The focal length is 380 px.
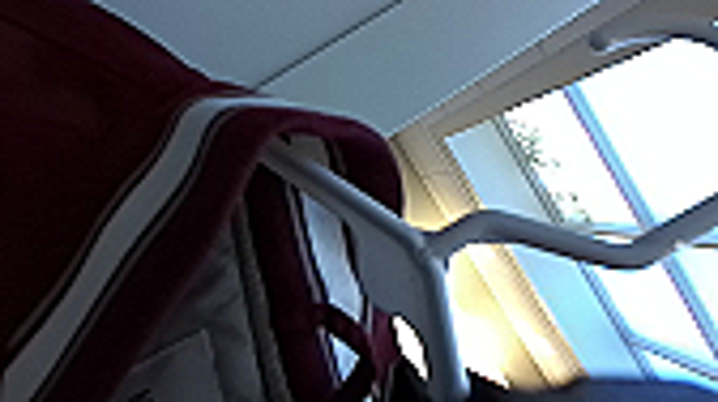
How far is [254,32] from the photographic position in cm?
30.6

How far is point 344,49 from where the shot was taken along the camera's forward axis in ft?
1.046

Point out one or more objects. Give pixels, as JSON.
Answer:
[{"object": "hanger", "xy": [365, 228]}]

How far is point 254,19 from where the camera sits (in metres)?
0.301
